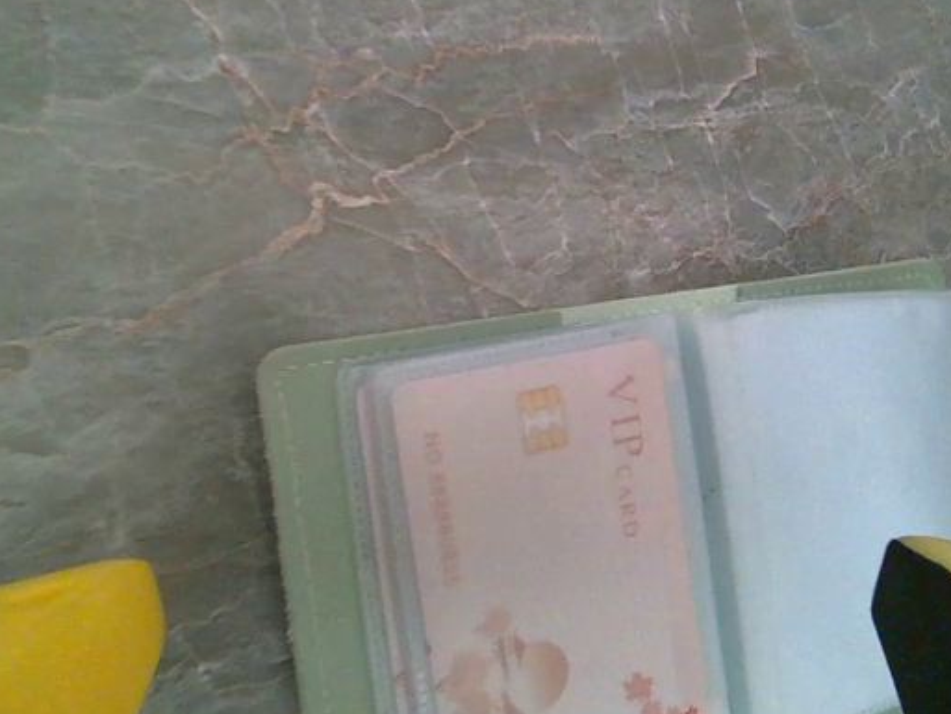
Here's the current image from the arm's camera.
Relative to my fingers, the sage-green card holder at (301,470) is on my left.
The axial distance from the jaws to the pink credit card is 0.032m.
To be in line with the pink credit card, the fingertips should slide 0.007m to the right.
